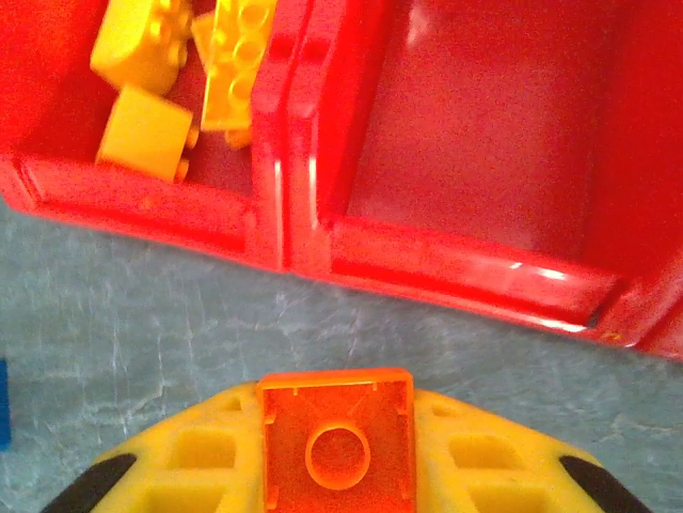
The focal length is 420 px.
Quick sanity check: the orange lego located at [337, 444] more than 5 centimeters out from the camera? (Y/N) Y.
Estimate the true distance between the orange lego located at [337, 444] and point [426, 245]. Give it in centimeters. I'd say 7.1 centimeters.
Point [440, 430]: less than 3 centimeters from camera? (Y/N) N.
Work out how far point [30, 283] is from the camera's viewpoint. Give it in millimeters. Point [30, 283] sits about 196 millimeters away.
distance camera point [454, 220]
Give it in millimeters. The camera is 178 millimeters from point [454, 220].
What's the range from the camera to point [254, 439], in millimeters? Estimated at 68 millimeters.
